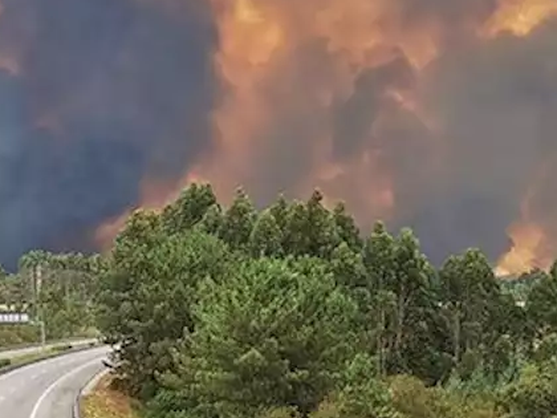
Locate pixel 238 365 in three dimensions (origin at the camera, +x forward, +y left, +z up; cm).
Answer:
(5113, 229, -862)

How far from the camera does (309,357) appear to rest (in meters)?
53.8

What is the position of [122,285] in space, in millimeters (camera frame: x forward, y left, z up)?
(72017, 12243, -6027)

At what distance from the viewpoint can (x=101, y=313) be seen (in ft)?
235

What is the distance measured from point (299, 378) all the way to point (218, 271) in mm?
24210

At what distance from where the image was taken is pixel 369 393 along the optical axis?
163 feet

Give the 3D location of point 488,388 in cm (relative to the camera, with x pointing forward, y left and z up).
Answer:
(7192, -1545, -1349)

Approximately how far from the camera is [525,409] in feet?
144

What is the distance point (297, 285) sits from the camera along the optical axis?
2275 inches

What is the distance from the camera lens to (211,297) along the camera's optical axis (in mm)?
60822

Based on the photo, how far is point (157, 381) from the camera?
230 ft

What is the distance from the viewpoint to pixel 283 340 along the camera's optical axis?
53025 millimetres

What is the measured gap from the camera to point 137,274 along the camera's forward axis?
71.0 meters
